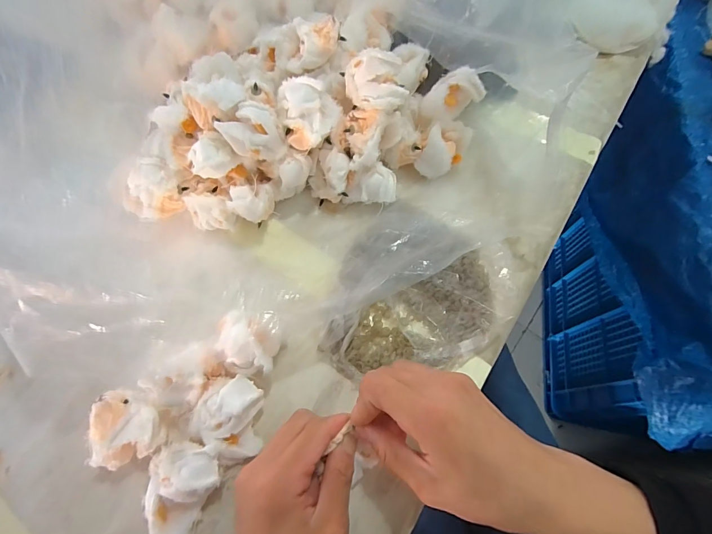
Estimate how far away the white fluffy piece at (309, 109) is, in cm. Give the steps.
Edge pixels: (304, 75), (304, 151)
Real size ~ 7.3 cm
Size in pixels = 151 - 75 = 76 px
Focal length ~ 360 px
Distance from the camera = focal length * real size / size in pixels = 360 * 7.3 / 76 = 34.6 cm
